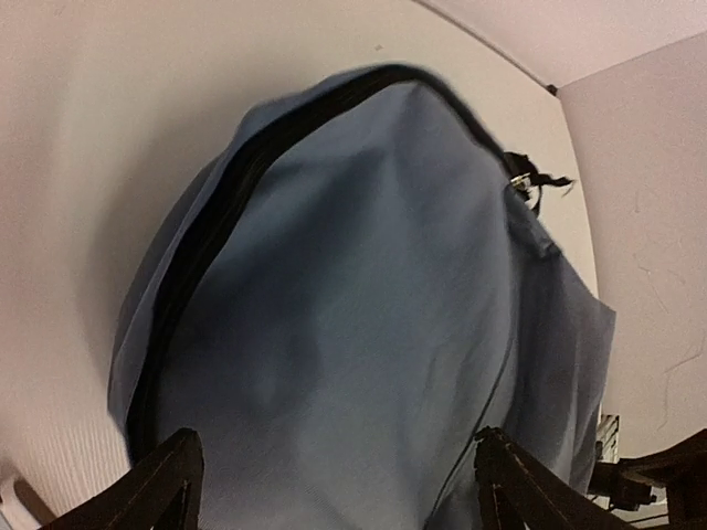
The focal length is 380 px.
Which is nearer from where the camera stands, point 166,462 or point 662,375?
point 166,462

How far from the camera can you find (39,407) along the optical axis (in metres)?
0.152

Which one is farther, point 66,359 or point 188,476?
point 66,359

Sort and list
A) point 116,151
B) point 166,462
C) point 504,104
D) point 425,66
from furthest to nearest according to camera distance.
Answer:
point 504,104 > point 425,66 > point 116,151 > point 166,462

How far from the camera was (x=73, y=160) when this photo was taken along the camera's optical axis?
0.179 m

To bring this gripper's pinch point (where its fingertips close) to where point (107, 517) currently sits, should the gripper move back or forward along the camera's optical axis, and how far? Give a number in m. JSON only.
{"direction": "back", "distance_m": 0.045}

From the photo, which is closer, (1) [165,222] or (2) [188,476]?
(2) [188,476]

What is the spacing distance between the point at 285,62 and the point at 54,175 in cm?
19.2

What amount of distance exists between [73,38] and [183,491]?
0.889 feet

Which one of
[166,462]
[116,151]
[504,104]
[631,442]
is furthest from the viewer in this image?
[631,442]

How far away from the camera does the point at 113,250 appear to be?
191 mm

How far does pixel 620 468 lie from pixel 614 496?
0.048m

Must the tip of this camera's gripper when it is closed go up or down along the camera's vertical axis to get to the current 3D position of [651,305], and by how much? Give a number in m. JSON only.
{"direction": "down", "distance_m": 0.043}

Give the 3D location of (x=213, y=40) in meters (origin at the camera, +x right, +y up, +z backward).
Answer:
(-0.098, 0.163, -0.238)

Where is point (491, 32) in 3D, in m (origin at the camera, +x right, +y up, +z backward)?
(0.236, 0.362, -0.498)

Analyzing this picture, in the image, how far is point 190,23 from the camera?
228 millimetres

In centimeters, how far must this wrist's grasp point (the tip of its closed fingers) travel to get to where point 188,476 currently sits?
4.3

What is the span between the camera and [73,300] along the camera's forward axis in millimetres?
174

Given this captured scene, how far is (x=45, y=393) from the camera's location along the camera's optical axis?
156mm

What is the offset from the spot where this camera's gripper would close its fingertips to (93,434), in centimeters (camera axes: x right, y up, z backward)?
(-14.5, -5.0, -7.4)

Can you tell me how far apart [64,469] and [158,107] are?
0.233m

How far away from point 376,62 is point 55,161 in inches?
11.36

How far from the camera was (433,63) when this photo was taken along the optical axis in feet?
1.260

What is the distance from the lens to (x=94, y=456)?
165mm

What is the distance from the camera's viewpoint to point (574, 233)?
56.3cm

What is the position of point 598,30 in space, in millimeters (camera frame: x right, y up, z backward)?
(462, 415, -489)

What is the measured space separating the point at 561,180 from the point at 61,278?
2.189 feet
